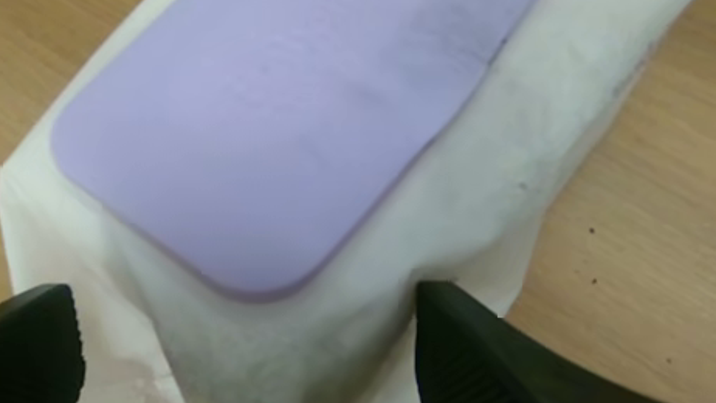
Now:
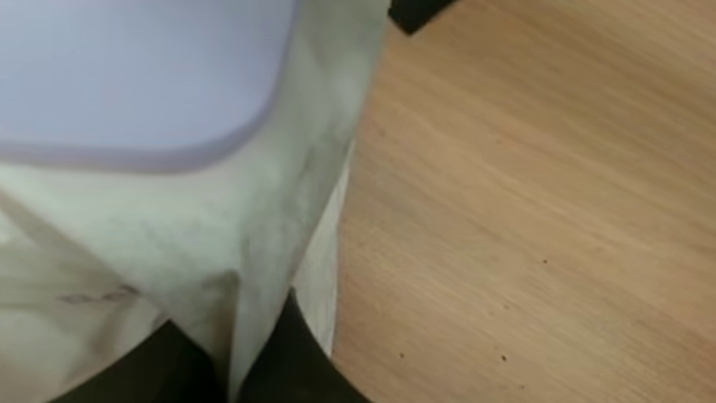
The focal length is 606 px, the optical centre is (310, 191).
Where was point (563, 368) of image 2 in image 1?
out of view
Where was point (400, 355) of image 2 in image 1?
[667, 359]
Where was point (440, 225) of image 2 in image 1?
[707, 232]
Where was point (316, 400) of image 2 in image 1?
on the gripper
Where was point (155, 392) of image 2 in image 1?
on the gripper
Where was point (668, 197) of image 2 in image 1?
out of view
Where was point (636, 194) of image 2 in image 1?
out of view
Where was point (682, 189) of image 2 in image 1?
out of view
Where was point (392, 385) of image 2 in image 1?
[659, 386]
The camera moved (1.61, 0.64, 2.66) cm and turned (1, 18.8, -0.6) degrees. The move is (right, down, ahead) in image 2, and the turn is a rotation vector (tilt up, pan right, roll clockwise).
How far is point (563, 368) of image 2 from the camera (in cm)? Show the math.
Same point in image 1: out of view, so can't triangulate
Estimated depth ~ 17.2 cm
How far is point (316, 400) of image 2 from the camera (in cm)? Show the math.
Same point in image 1: it moves with the camera, so can't triangulate
Estimated depth ~ 7.7 cm
